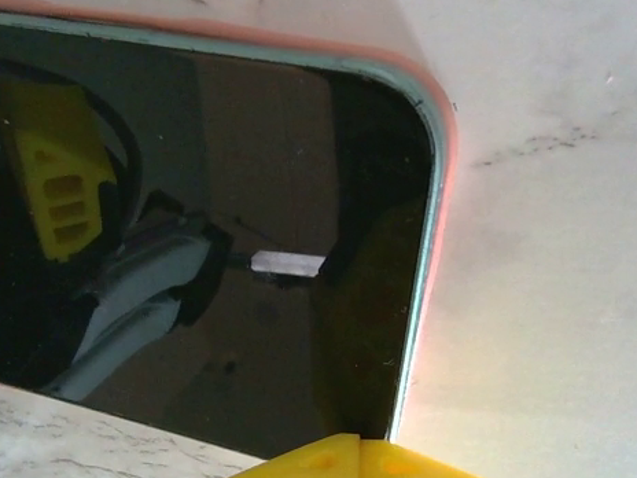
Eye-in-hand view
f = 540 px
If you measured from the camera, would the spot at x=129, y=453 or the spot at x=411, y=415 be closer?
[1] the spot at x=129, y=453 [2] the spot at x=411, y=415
[2]
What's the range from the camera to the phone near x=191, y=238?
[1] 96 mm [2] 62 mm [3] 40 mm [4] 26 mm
[1]
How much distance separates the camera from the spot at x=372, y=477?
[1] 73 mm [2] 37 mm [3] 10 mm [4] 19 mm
[1]
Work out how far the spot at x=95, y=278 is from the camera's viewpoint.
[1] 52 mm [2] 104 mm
[2]
